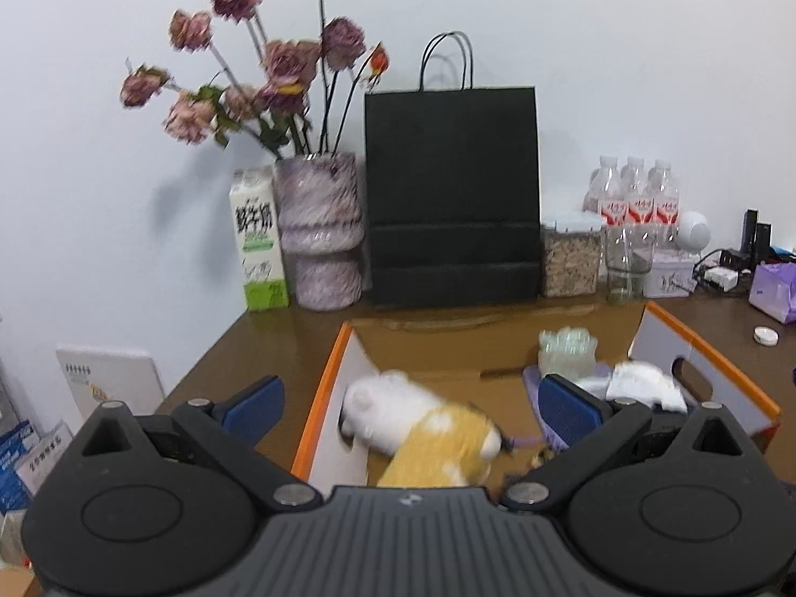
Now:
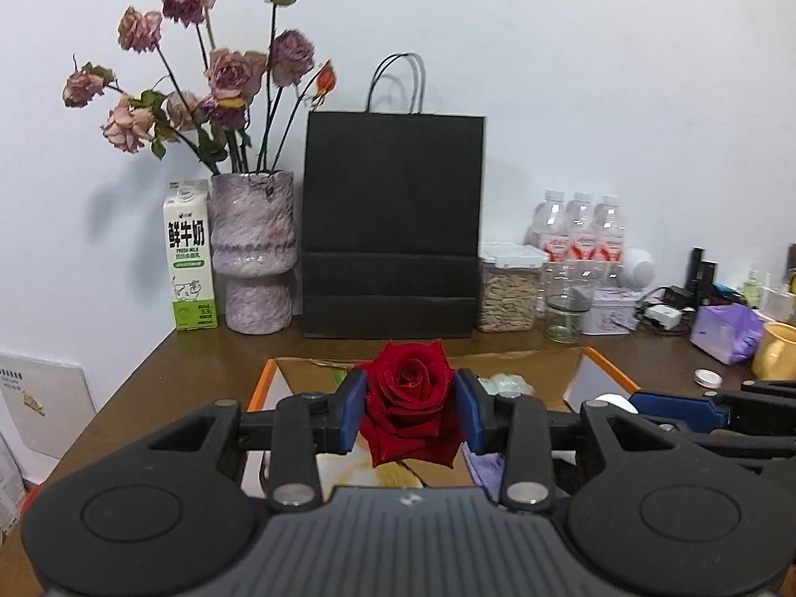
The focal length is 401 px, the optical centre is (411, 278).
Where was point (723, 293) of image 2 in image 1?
[780, 255]
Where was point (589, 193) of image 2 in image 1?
[642, 158]
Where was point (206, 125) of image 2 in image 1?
[265, 114]
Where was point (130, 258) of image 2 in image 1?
[198, 247]
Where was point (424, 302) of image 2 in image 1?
[489, 270]
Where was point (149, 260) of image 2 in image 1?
[217, 246]
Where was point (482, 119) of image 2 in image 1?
[533, 90]
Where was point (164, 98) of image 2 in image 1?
[222, 92]
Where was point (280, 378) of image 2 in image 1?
[354, 344]
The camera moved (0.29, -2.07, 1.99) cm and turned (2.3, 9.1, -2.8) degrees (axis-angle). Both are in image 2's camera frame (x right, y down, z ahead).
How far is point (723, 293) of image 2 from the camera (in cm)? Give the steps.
Same point in image 1: (780, 255)
Lens distortion: too large to triangulate
Estimated depth ≈ 73.2 cm
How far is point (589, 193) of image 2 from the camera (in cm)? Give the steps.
Same point in image 1: (642, 158)
Lens distortion: too large to triangulate
Estimated depth ≈ 69.0 cm
